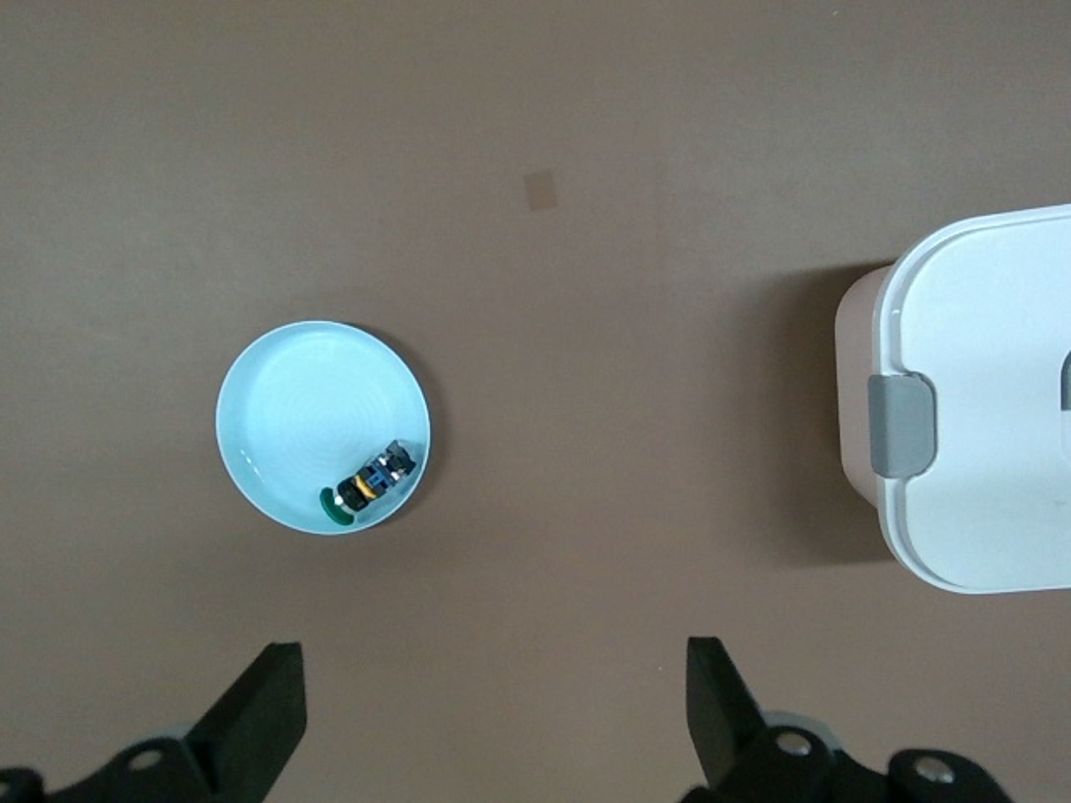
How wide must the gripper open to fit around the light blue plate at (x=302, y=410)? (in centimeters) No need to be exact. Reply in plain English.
Measured across, the light blue plate at (x=302, y=410) comes to 19 centimeters.
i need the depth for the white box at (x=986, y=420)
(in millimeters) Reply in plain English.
Relative to the camera, the white box at (x=986, y=420) sits at a depth of 388 millimeters.
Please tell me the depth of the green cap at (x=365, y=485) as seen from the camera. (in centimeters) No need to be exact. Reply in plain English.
The green cap at (x=365, y=485) has a depth from the camera of 53 centimeters.
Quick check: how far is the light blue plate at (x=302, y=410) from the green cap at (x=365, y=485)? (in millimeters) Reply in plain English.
Between the light blue plate at (x=302, y=410) and the green cap at (x=365, y=485), the distance is 95 millimeters.
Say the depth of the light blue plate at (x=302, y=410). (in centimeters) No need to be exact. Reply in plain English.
From where the picture was taken, the light blue plate at (x=302, y=410) is about 56 centimeters away.
